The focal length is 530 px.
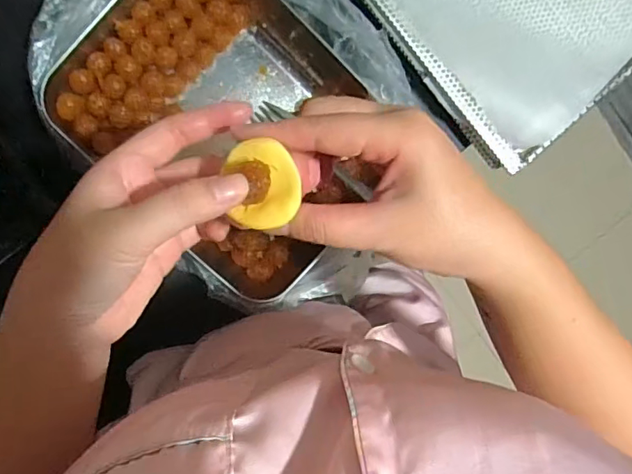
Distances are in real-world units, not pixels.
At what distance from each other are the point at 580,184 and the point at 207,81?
1.406 m

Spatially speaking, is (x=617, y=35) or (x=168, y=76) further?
(x=617, y=35)

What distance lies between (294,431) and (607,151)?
153.5 cm

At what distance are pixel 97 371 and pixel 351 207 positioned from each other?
5.88 inches

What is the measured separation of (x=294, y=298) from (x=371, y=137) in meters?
0.221

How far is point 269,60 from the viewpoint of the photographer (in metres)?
0.464

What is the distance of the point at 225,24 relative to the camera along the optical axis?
17.60 inches

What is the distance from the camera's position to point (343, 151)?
0.250 m

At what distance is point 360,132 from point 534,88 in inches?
11.32

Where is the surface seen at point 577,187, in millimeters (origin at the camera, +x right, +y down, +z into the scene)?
(740, -137, 1592)

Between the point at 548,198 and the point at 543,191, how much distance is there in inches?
1.03

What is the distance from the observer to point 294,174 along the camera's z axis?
0.822 ft

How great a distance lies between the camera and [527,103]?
46.3 centimetres

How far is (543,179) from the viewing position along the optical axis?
1.631 metres

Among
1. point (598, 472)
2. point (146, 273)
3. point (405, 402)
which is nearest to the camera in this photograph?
point (598, 472)

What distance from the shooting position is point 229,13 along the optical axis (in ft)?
1.447

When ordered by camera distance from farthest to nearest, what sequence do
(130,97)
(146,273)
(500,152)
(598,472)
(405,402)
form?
(500,152) → (130,97) → (146,273) → (405,402) → (598,472)

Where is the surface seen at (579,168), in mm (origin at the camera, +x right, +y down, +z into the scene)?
(732, -189, 1566)

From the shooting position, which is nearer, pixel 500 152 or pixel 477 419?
pixel 477 419

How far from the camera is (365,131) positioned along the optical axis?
24.5 cm

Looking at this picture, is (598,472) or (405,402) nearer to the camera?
(598,472)

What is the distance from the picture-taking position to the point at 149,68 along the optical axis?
16.86 inches

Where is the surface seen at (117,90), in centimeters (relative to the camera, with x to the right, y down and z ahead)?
(-16.2, -11.9, 42.4)
